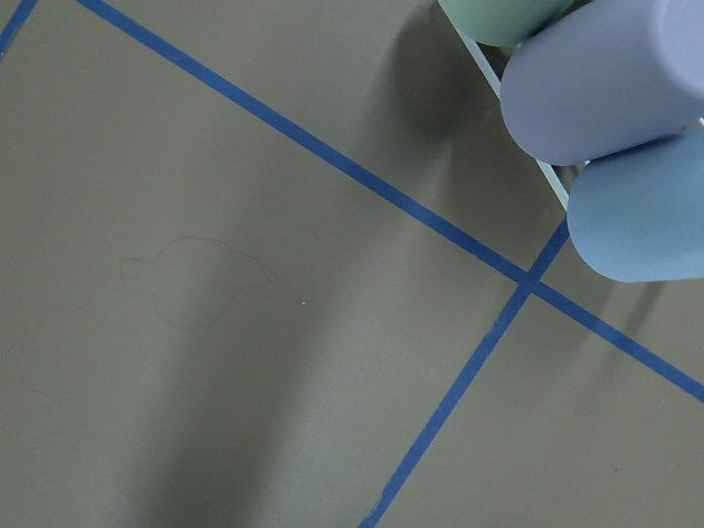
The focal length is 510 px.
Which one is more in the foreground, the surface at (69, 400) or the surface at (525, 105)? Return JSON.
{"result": "surface at (525, 105)"}
